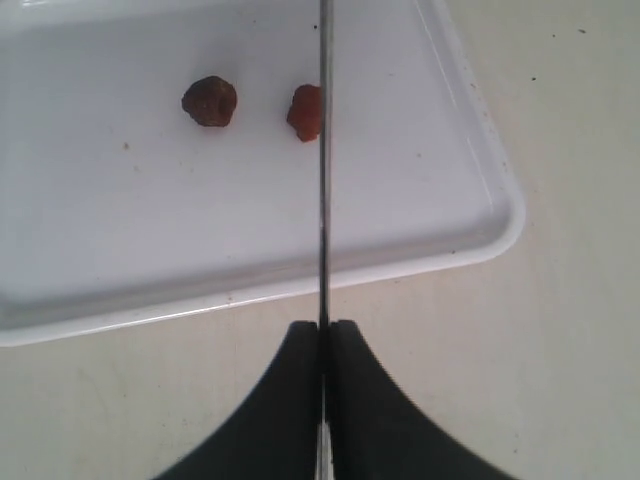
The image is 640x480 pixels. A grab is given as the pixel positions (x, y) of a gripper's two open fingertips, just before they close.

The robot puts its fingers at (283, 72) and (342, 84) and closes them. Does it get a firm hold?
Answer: No

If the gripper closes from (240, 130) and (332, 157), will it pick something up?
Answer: No

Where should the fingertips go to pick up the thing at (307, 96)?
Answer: [[264, 116], [345, 125]]

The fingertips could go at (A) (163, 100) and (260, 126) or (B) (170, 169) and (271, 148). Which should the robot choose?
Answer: A

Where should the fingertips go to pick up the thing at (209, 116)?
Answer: [[162, 120], [260, 104]]

